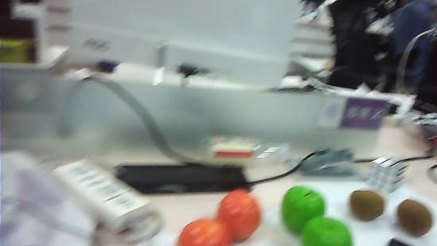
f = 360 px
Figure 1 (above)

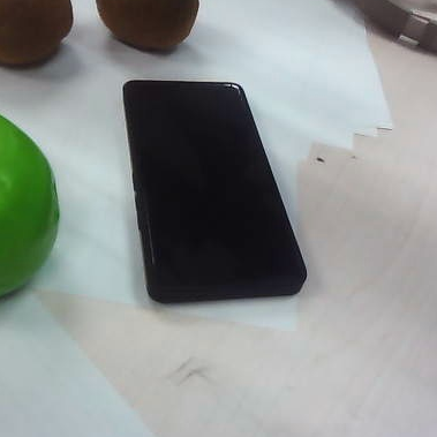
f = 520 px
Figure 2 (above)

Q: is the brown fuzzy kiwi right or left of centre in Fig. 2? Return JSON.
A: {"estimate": "left"}
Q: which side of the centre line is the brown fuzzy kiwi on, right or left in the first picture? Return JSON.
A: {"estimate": "right"}
